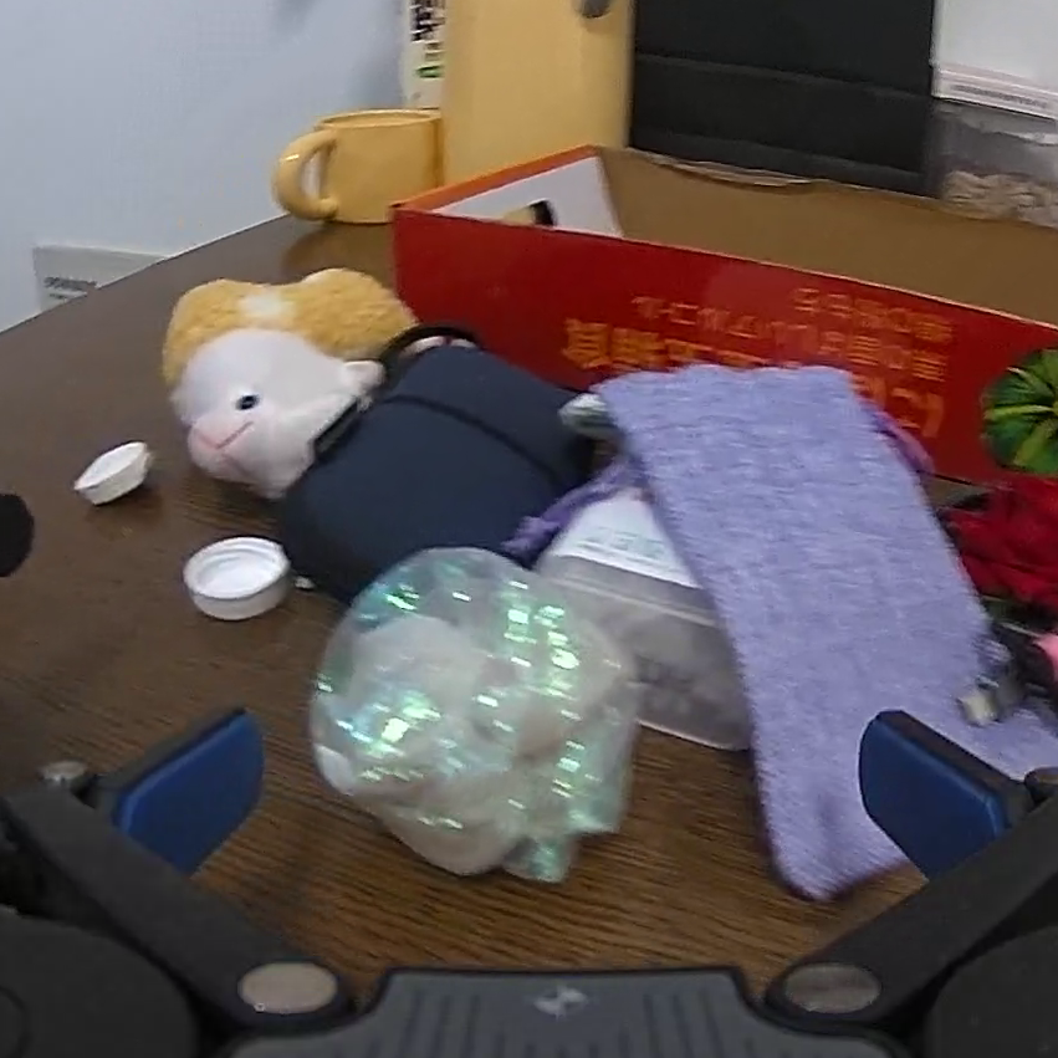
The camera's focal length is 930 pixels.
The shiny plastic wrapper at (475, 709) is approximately 0.065 m in width.
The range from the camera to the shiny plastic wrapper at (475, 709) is 0.157 m.
